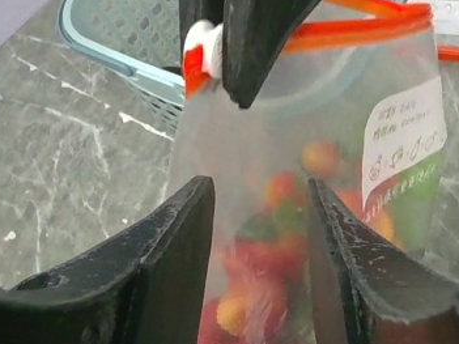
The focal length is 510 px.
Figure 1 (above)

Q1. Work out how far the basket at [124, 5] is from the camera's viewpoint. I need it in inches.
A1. Somewhere near 19.8 inches.

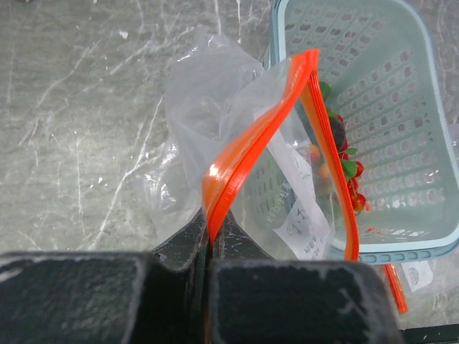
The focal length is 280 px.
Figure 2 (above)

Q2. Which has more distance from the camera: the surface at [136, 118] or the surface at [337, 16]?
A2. Looks like the surface at [136, 118].

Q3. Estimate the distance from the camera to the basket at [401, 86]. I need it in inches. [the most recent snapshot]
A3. Maybe 13.7 inches.

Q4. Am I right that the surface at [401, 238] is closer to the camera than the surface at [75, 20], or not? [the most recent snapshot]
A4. yes

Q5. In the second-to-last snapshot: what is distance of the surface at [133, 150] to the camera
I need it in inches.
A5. Its depth is about 23.2 inches.

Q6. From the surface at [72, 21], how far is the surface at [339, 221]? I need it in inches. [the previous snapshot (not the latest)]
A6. Around 15.5 inches.

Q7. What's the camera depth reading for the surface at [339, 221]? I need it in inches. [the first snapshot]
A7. Its depth is about 4.9 inches.

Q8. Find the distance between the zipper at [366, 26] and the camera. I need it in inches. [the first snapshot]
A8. 7.4 inches or so.

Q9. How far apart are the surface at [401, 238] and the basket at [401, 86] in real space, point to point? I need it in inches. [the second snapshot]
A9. It's about 7.8 inches.

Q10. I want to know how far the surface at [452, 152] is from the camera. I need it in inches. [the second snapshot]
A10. Depth: 11.6 inches.

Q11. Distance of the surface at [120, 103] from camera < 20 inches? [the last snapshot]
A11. yes

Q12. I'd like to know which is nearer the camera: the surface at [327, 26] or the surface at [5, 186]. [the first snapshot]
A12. That would be the surface at [327, 26].

